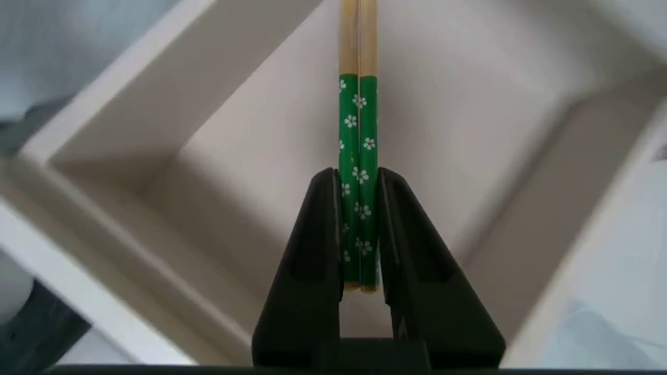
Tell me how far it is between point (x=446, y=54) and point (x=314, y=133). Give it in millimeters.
186 millimeters

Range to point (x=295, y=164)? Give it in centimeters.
38.8 centimeters

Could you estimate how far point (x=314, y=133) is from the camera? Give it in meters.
0.392 meters

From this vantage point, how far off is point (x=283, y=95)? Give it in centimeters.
39.7 centimeters

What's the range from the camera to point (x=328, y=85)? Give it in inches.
15.8 inches

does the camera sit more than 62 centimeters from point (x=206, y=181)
No

